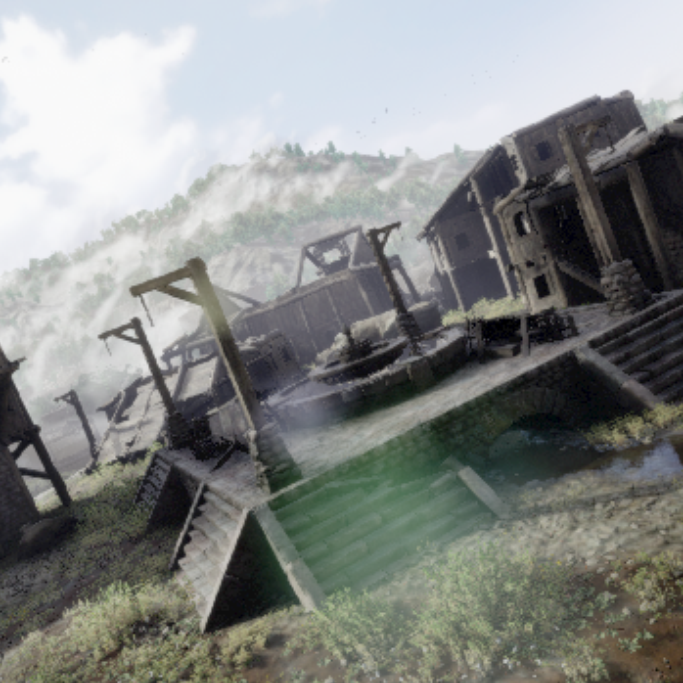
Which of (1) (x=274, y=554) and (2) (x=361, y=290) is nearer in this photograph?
(1) (x=274, y=554)

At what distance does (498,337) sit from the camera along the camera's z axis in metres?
19.2

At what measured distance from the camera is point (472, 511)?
460 inches

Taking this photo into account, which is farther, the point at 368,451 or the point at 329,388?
the point at 329,388

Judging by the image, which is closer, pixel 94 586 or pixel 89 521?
pixel 94 586

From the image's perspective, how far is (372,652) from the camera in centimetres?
840

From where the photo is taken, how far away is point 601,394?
14.5 metres

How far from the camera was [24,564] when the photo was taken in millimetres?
19415

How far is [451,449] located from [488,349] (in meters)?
4.94

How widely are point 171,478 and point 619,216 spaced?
20111 millimetres

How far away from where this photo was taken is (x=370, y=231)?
25231 millimetres

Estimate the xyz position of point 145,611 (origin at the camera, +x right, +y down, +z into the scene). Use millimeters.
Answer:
(-4001, 5514, 12184)

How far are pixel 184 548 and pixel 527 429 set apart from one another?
8483mm

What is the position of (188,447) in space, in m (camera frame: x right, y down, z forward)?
(-5.28, 3.64, 20.85)

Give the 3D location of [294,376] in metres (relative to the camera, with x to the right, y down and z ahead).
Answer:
(-3.00, 2.18, 37.82)

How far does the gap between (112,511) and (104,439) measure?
13590 millimetres

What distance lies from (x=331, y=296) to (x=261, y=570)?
115 feet

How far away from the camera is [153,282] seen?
1163 centimetres

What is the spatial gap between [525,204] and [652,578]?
2156 centimetres

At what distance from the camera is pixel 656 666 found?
278 inches

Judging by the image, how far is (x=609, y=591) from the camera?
8.39 metres

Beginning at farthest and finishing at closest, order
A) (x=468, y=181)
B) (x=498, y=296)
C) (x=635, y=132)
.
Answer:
1. (x=498, y=296)
2. (x=468, y=181)
3. (x=635, y=132)

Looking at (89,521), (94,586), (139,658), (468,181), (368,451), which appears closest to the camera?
(139,658)
